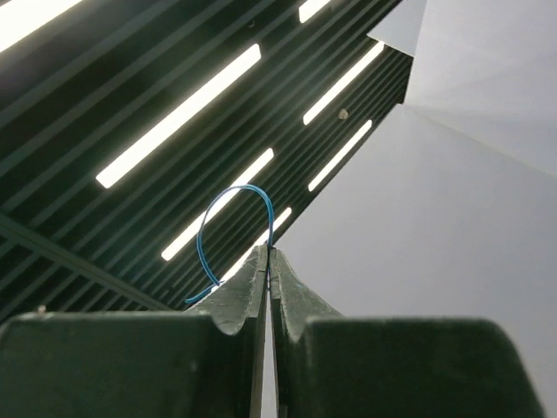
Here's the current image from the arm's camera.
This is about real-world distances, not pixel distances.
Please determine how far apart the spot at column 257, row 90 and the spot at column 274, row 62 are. 26.0 centimetres.
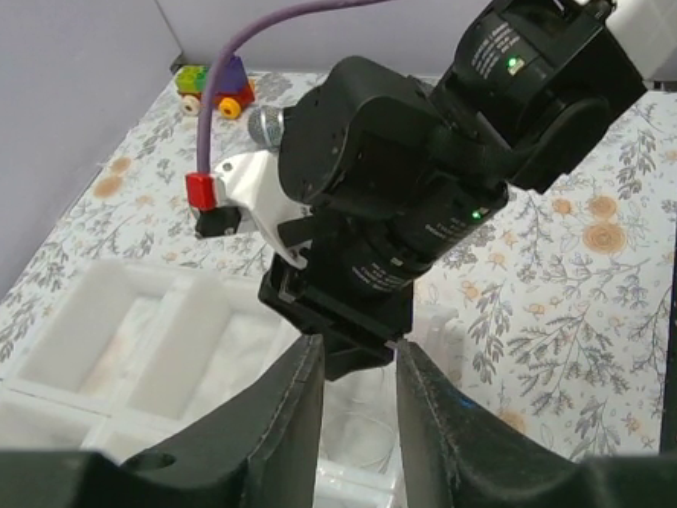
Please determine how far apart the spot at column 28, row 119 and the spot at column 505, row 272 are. 58.7 centimetres.
